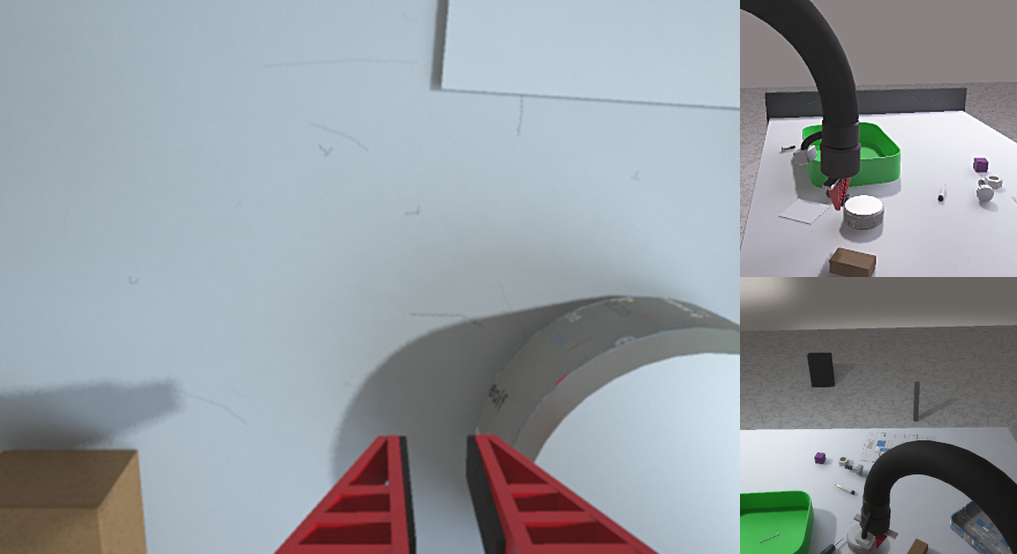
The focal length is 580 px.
distance from camera to the surface at (295, 517)?
Options: 9.4 cm | 2.9 cm | 5.2 cm | 17.0 cm
17.0 cm
What is the direct line distance between the can seen at (660, 431) and the box seen at (51, 524)?
Options: 9.4 cm | 14.3 cm
14.3 cm
Let me check the distance from the surface at (439, 538) to the surface at (168, 538).
Options: 12.1 cm | 18.3 cm | 8.0 cm
8.0 cm
For this image, determine the depth of the box seen at (51, 524).
Options: 13.8 cm | 22.7 cm
13.8 cm
